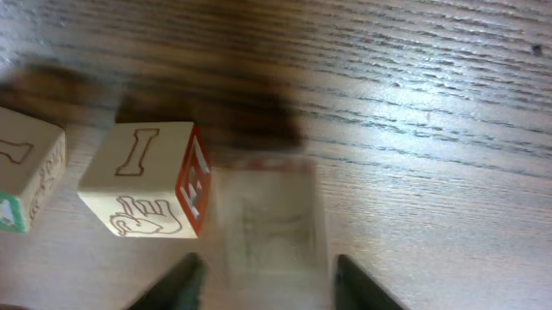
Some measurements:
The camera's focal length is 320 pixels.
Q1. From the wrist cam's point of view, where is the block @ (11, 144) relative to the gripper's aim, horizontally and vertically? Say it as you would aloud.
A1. Left: eight centimetres; up: three centimetres.

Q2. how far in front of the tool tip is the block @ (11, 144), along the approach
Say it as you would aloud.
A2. Two centimetres.

